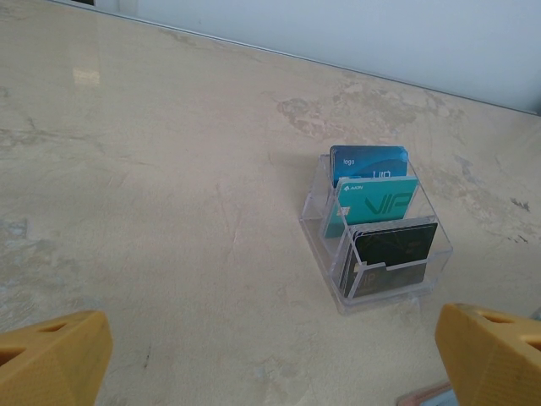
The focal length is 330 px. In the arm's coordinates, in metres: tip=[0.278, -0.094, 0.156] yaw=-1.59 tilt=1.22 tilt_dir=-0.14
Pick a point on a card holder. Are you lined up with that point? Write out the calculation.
Card holder: pixel (382, 282)
Where the gripper would land if it went straight down: below the picture
Error right in the picture ≈ 0.133 m
Error up in the picture ≈ 0.095 m
Picture right, in the arm's axes = (cos(yaw), sin(yaw)) = (cos(-1.59), sin(-1.59)) = (-0.019, -1.000)
Picture up, in the arm's axes = (-sin(yaw), cos(yaw)) = (1.000, -0.019)
Move = error right × picture right + error up × picture up = 0.133 × (-0.019, -1.000) + 0.095 × (1.000, -0.019) = (0.092, -0.135) m
New position = tip + move = (0.278, -0.094) + (0.092, -0.135) = (0.370, -0.229) m
Length of the move = √(0.092² + (-0.135)²) = 0.163 m
Lined up (within 0.02 m)? 0.163 ≥ 0.02, so no
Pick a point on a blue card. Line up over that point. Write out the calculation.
Blue card: pixel (376, 199)
Where the gripper would land if it went straight down: below the picture
Error right in the picture ≈ 0.124 m
Error up in the picture ≈ 0.157 m
Picture right, in the arm's axes = (cos(yaw), sin(yaw)) = (cos(-1.59), sin(-1.59)) = (-0.019, -1.000)
Picture up, in the arm's axes = (-sin(yaw), cos(yaw)) = (1.000, -0.019)
Move = error right × picture right + error up × picture up = 0.124 × (-0.019, -1.000) + 0.157 × (1.000, -0.019) = (0.155, -0.127) m
New position = tip + move = (0.278, -0.094) + (0.155, -0.127) = (0.433, -0.221) m
Length of the move = √(0.155² + (-0.127)²) = 0.200 m
Lined up to begin with (within 0.02 m)? 0.200 ≥ 0.02, so no
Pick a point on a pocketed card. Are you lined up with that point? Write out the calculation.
Pocketed card: pixel (352, 161)
Where the gripper would land if it went straight down: below the picture
Error right in the picture ≈ 0.097 m
Error up in the picture ≈ 0.182 m
Picture right, in the arm's axes = (cos(yaw), sin(yaw)) = (cos(-1.59), sin(-1.59)) = (-0.019, -1.000)
Picture up, in the arm's axes = (-sin(yaw), cos(yaw)) = (1.000, -0.019)
Move = error right × picture right + error up × picture up = 0.097 × (-0.019, -1.000) + 0.182 × (1.000, -0.019) = (0.180, -0.100) m
New position = tip + move = (0.278, -0.094) + (0.180, -0.100) = (0.458, -0.194) m
Length of the move = √(0.180² + (-0.100)²) = 0.206 m
Lined up (within 0.02 m)? 0.206 ≥ 0.02, so no
